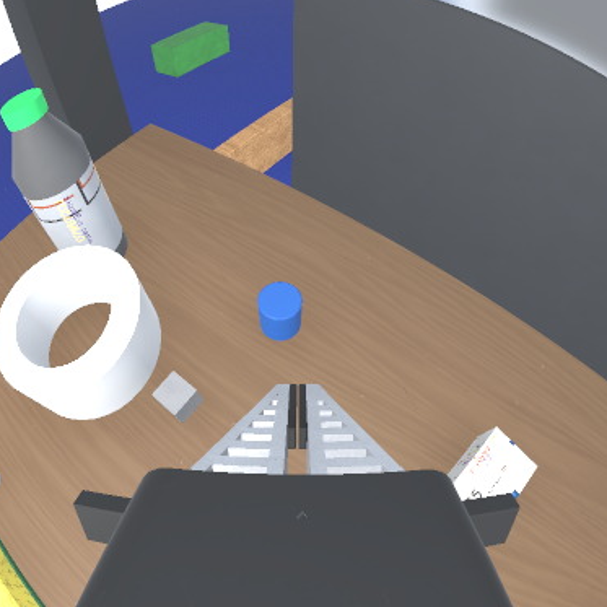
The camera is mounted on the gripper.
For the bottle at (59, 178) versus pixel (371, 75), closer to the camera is the bottle at (59, 178).
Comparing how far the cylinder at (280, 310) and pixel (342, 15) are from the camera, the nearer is the cylinder at (280, 310).
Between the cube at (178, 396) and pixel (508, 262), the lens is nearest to the cube at (178, 396).
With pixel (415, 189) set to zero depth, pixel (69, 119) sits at 22.5 inches.
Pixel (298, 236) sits 12.7 inches from the camera.
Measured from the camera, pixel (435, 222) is 26.1 inches away.
